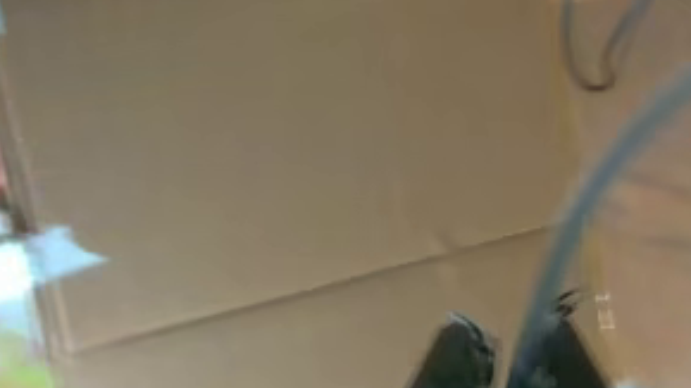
> Give the depth of the spot at x=65, y=279 relative to the camera.
A: 1.441 m B: 0.541 m C: 0.331 m D: 0.883 m
D
> camera to the spot at x=215, y=227 distance pls
A: 5.659 m B: 1.643 m C: 3.049 m D: 0.886 m
D
> The spot at x=339, y=263 — depth?
A: 1.474 m B: 0.901 m
B
